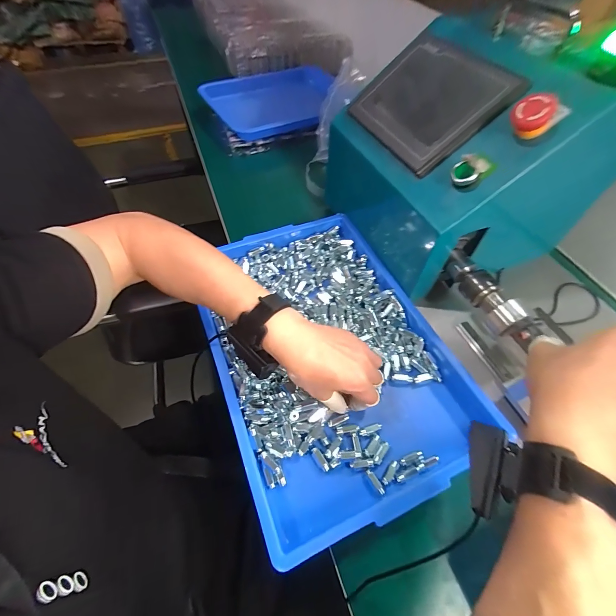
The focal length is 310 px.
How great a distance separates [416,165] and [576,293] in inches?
13.33

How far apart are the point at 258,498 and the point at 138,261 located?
0.283 m

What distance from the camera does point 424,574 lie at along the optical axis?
32.2 cm

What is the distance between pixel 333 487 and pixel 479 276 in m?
0.310

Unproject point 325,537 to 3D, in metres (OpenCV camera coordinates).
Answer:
(0.016, 0.216, 0.291)

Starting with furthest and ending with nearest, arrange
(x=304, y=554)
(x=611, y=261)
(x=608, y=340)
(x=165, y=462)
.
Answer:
(x=611, y=261) > (x=165, y=462) > (x=304, y=554) > (x=608, y=340)

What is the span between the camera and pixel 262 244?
0.522 meters

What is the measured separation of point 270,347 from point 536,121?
0.354m

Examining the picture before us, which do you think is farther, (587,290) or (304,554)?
(587,290)

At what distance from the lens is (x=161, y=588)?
28.8cm

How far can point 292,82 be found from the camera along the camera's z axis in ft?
3.110

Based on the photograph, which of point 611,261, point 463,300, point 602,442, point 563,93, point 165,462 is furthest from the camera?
point 611,261

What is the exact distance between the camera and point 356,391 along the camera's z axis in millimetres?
332

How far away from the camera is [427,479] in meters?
0.323

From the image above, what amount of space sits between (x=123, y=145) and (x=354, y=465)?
8.547 feet

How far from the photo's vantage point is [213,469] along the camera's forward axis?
1.424ft

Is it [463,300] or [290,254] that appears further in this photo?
[290,254]

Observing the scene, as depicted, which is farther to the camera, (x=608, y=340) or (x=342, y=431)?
(x=342, y=431)

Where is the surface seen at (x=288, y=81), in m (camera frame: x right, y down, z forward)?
(-0.059, -0.692, 0.946)

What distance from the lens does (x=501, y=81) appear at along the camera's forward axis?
362 millimetres

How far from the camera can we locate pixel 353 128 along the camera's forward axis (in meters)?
0.472

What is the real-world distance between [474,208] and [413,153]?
0.113m

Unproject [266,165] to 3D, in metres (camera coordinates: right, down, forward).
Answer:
(-0.115, -0.398, 0.866)
